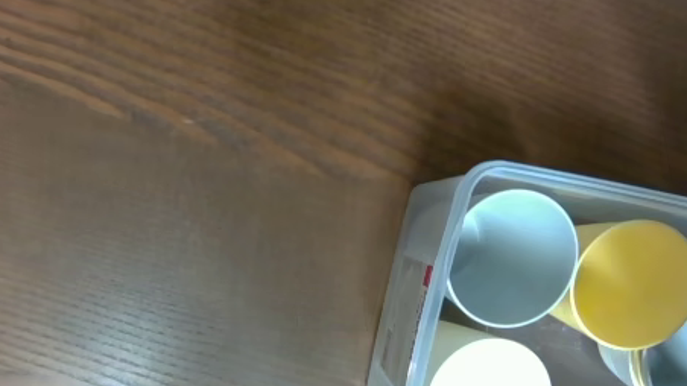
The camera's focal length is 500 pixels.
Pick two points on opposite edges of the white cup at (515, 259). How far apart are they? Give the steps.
Real size ≈ 7.6 cm
Opposite edges: (498, 327), (533, 191)
Size in the image = √((533 − 498)² + (327 − 191)²) = 140 px
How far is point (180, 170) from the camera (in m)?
0.326
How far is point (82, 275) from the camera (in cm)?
32.8
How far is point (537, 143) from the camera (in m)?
0.354
